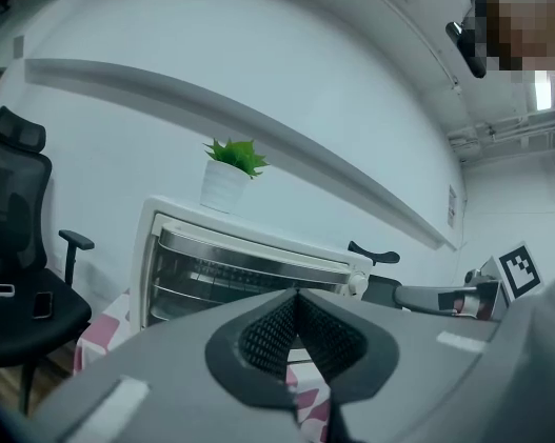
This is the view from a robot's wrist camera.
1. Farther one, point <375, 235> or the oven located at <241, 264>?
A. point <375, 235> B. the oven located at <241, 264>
A
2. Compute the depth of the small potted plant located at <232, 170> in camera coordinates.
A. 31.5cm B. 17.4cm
A
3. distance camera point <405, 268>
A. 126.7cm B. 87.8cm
A
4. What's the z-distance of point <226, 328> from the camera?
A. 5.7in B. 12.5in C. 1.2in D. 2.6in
D
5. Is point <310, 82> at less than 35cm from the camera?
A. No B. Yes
A
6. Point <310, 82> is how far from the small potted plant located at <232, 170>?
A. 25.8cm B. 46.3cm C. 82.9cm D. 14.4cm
C
